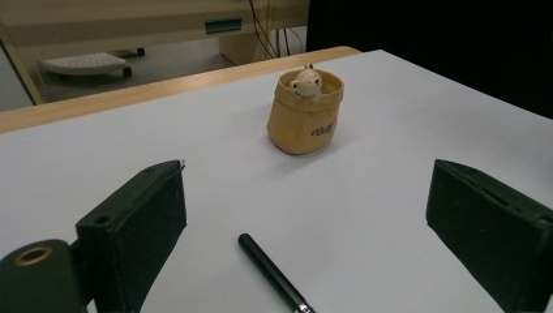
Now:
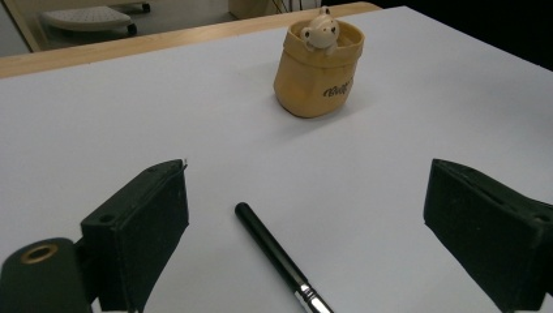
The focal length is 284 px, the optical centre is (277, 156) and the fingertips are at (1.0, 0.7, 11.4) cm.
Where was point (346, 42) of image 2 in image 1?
[328, 88]
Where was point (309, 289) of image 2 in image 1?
[307, 308]
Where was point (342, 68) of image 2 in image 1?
[326, 111]
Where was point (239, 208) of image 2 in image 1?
[241, 238]
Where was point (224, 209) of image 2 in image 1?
[228, 239]
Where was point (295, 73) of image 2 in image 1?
[286, 117]
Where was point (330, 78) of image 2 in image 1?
[317, 120]
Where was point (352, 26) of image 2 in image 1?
[333, 75]
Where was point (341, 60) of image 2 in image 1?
[325, 105]
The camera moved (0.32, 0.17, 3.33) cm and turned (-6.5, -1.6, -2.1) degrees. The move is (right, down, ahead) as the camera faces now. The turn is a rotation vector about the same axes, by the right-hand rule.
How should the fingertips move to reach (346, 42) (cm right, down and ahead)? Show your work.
Match in image 1: (328, 88)
Lens distortion: small
With the camera's turn undone = (328, 88) rotated by (6.5, 1.6, 2.1) degrees = (341, 55)
Parallax in y = 55 - 42 = 13 px
Pixels from centre = 55 - 156 = -101 px
Depth = (focal length * move down - pixels from centre * move ahead) / parallax = (284 * 0.17 - (-101) * 3.33) / 13 = (48.28 - (-336.33)) / 13 = 384.61 / 13 = 29.6 cm
Right of the camera = (x - centre x) * depth / focal length = (346 - 277) * 29.6 / 284 = 7.2 cm
Down from the camera = (y - centre y) * depth / focal length = (42 - 156) * 29.6 / 284 = -11.9 cm
Offset = (right, down, depth) - fingertips = (7.2, -11.9, 29.6) - (1.0, 0.7, 11.4) = (6.2, -12.6, 18.2) cm
If I closed now, would that point be between the fingertips? no
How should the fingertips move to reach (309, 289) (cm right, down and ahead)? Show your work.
Match in image 1: (307, 308)
Lens distortion: small
With the camera's turn undone = (307, 308) rotated by (6.5, 1.6, 2.1) degrees = (309, 270)
Parallax in y = 270 - 289 = -19 px
Pixels from centre = 270 - 156 = 114 px
Depth = (focal length * move down - pixels from centre * move ahead) / parallax = (284 * 0.17 - 114 * 3.33) / (-19) = (48.28 - 379.62) / (-19) = -331.34 / (-19) = 17.4 cm
Right of the camera = (x - centre x) * depth / focal length = (309 - 277) * 17.4 / 284 = 2.0 cm
Down from the camera = (y - centre y) * depth / focal length = (289 - 156) * 17.4 / 284 = 8.1 cm
Offset = (right, down, depth) - fingertips = (2.0, 8.1, 17.4) - (1.0, 0.7, 11.4) = (1.0, 7.4, 6.0) cm
If I closed now, would that point be between the fingertips? no
